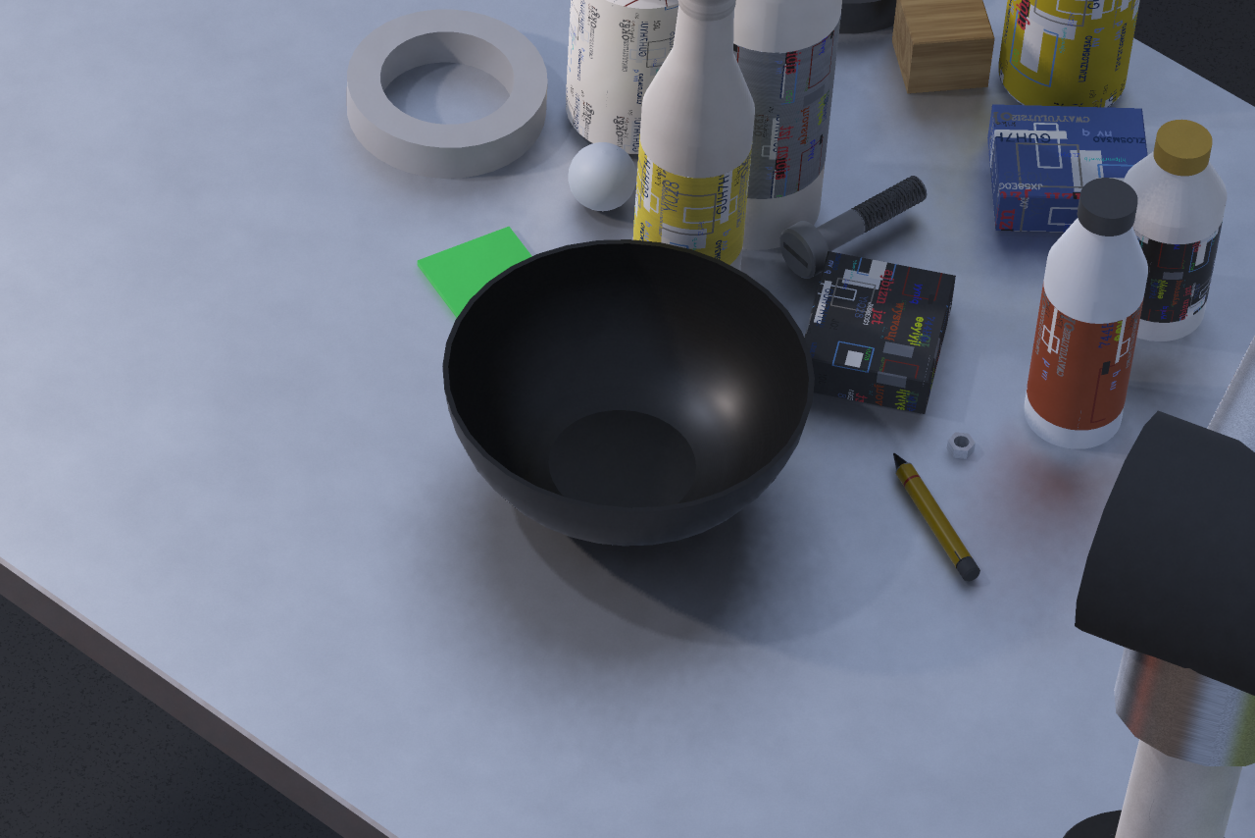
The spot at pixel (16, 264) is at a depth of 266 cm.
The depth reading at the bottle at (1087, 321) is 253 cm.
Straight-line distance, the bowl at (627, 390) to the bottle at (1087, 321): 25 cm.
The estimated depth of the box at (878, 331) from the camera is 262 cm.
